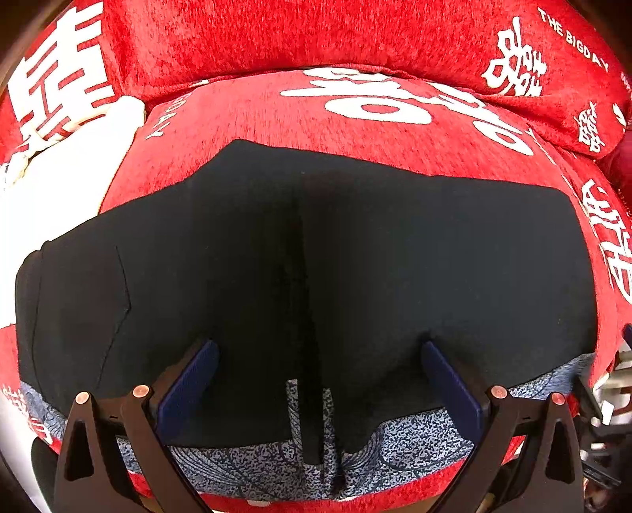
Is it the red cushion at x=277, y=118 or the spot at pixel x=112, y=264 that's closer to the camera?
=> The spot at pixel x=112, y=264.
Let me know whether the spot at pixel x=292, y=346 is farther from the camera than 270 millimeters. Write 1 for yes and 0 for no.
=> 0
Measure the spot at pixel x=269, y=251 to the red cushion at x=277, y=118, straight line.
=> 167 millimeters.
How far away from the viewer does the spot at pixel x=419, y=418 sit?
=> 100 millimeters.
Please tell me whether the spot at pixel x=394, y=232 or the spot at pixel x=353, y=70 is farther from the camera.
=> The spot at pixel x=353, y=70.
So how far away from us is the spot at pixel x=269, y=251 in this picture?
=> 122 millimeters.
i need the depth for the spot at pixel x=213, y=255
=> 121 millimeters.
